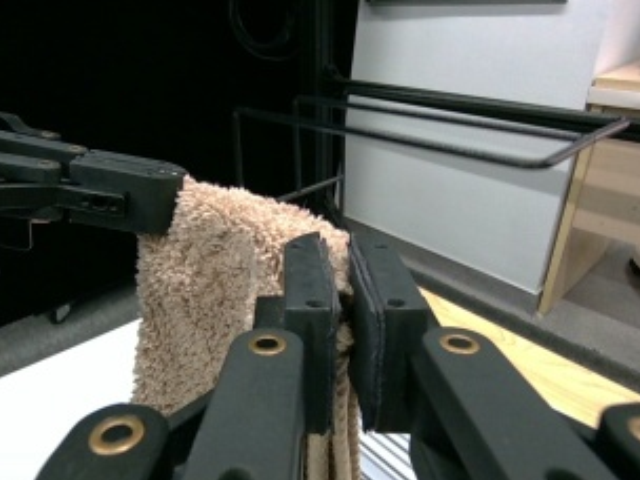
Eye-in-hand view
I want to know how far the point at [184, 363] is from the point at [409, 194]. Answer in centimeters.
159.5 cm

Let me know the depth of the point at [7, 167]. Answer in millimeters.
149 mm

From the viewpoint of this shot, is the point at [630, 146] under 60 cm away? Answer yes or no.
no

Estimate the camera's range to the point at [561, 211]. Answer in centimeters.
136.9 cm

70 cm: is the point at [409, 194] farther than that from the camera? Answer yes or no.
yes

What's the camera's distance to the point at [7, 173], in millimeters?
149 mm

